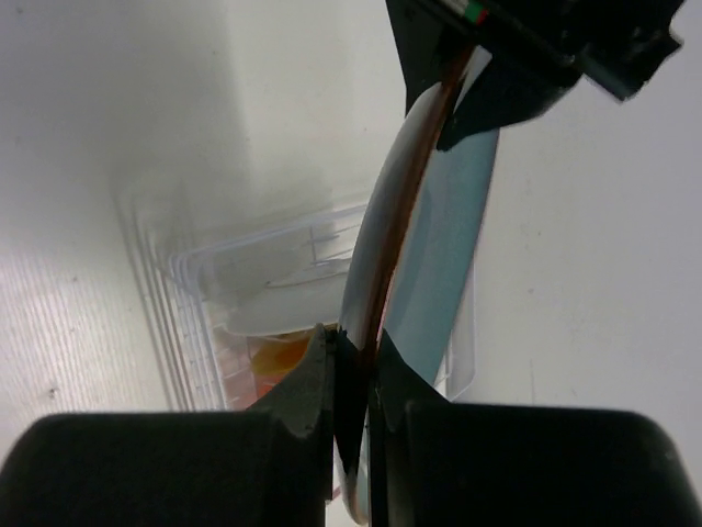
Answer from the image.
| greater camera distance (the point at (49, 191), the point at (529, 80)) | point at (49, 191) |
| the point at (182, 168) z distance from camera (millimeters) | 417 |
| the point at (267, 281) to the point at (191, 159) depth separation (millimeters) | 84 |
| the point at (85, 249) depth (from camera) (millimeters) | 368 |
| Euclidean the point at (529, 80)–the point at (85, 249) (millimeters) | 377 |
